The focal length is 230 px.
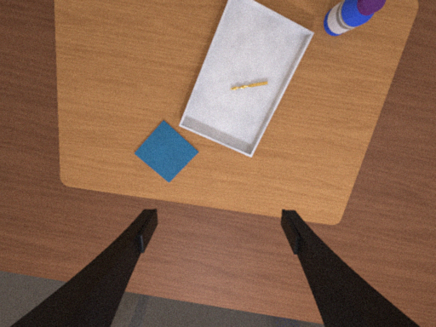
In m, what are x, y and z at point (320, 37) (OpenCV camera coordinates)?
(0.176, -0.216, 0.395)

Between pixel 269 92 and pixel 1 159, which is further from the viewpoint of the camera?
pixel 1 159

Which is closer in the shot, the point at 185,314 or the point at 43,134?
the point at 43,134

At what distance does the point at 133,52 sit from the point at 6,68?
0.749ft

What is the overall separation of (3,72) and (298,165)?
570 millimetres

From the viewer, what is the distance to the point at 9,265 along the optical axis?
0.527 metres

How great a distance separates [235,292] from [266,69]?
19.91 inches

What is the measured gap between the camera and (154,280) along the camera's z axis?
0.545 m

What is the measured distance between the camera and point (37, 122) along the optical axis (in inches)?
17.06

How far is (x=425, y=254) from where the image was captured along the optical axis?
1.744ft

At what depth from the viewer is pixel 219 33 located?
0.388 m

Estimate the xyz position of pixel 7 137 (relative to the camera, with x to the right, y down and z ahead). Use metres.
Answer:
(-0.405, -0.050, 0.441)

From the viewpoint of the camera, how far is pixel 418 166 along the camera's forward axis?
1.536 ft

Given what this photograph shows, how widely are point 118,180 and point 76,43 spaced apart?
0.836 ft

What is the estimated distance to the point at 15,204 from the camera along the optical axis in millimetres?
483

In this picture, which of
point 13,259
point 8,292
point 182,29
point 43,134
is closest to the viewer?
point 182,29

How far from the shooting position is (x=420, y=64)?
41.1 centimetres
